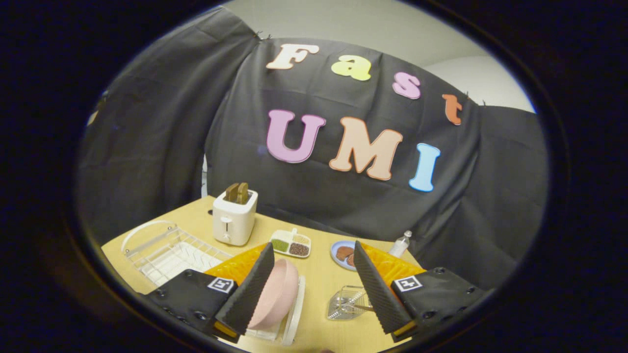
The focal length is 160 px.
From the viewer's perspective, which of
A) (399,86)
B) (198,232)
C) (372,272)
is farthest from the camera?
(399,86)

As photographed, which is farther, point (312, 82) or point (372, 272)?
point (312, 82)

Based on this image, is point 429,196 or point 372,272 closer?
point 372,272

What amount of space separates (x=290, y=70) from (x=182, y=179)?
0.967 meters

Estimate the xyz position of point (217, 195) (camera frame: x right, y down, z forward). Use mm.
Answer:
(-628, 94, 880)

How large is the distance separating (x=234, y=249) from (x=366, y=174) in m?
0.717

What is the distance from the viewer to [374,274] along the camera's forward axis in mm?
81

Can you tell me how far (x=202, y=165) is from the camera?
0.825 meters

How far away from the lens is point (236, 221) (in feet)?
1.454

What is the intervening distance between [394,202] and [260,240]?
2.353 ft

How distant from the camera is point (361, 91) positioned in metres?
0.718

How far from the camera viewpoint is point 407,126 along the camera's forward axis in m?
0.740

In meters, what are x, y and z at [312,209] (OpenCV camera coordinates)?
(-0.021, 0.166, 0.862)

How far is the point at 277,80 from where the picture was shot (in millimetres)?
730

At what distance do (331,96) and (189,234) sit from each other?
3.226ft

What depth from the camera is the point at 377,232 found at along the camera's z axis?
858 mm

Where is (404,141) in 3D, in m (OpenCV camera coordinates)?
(0.478, -0.256, 0.758)

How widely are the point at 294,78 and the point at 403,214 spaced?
1098mm

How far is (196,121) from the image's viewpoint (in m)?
0.660

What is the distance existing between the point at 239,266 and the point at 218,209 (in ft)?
1.377

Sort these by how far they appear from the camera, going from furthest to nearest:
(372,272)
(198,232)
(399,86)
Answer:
(399,86)
(198,232)
(372,272)

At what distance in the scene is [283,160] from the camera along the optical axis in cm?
81.8

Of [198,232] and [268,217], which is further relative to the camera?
[268,217]
